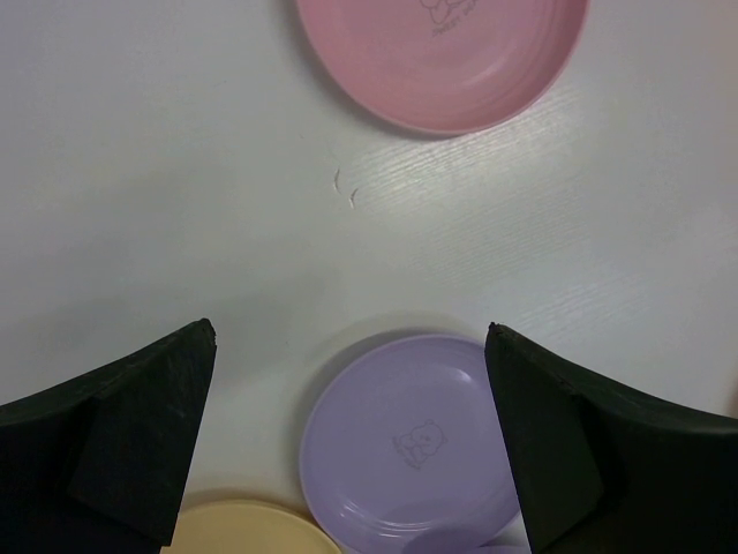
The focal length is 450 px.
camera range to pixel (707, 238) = 370 millimetres.
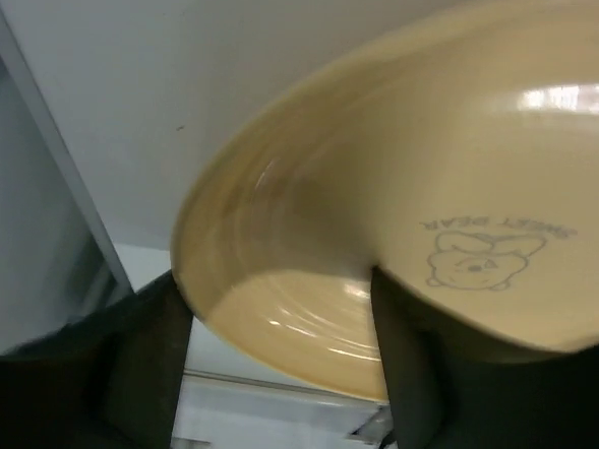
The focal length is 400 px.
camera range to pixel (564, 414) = 45 millimetres.
